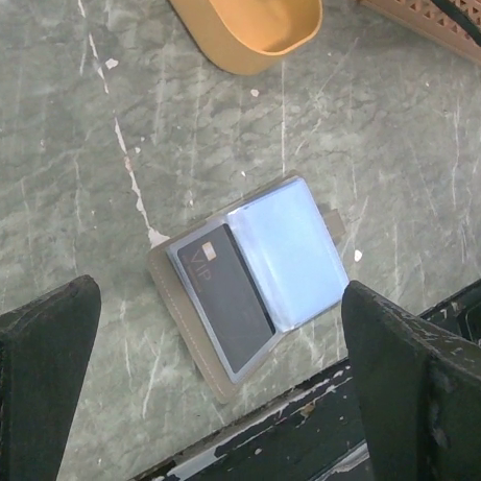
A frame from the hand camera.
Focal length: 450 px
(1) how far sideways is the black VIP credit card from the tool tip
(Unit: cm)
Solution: right by 0.3 centimetres
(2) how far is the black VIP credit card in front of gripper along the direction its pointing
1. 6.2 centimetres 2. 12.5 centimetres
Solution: 1
